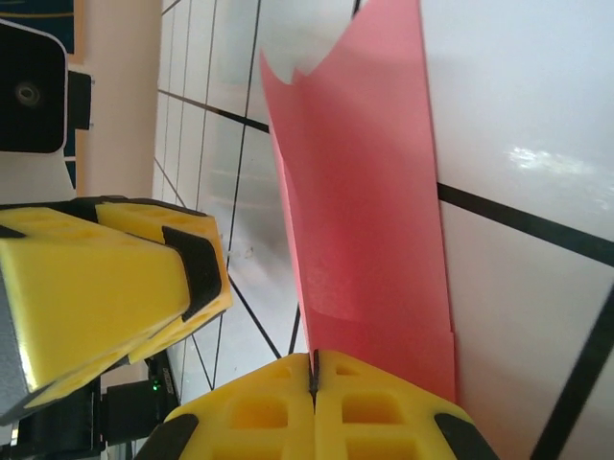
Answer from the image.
Prompt: Find the distance between the paper located at 368,220 and the camera. Give it in metres. Answer in a sentence.
Response: From where the picture was taken, the paper located at 368,220 is about 0.119 metres away.

Prompt: Does the surface at 132,341 or the surface at 117,228 sit farther from the camera? Answer in a sentence.
Response: Seen from the camera, of the surface at 132,341 and the surface at 117,228 the further one is the surface at 117,228.

Prompt: How far is the surface at 346,384 from where the picture was taken? Give it in metres. Answer in a sentence.
Response: The surface at 346,384 appears at a camera distance of 0.073 metres.

Prompt: Camera distance of the surface at 166,401? Give it in metres. Answer in a sentence.
Response: The image puts the surface at 166,401 at a depth of 0.425 metres.

Prompt: Please tell me whether the surface at 66,264 or the surface at 267,233 is farther from the camera. Answer in a sentence.
Response: Between the surface at 66,264 and the surface at 267,233, the object deeper in the scene is the surface at 267,233.

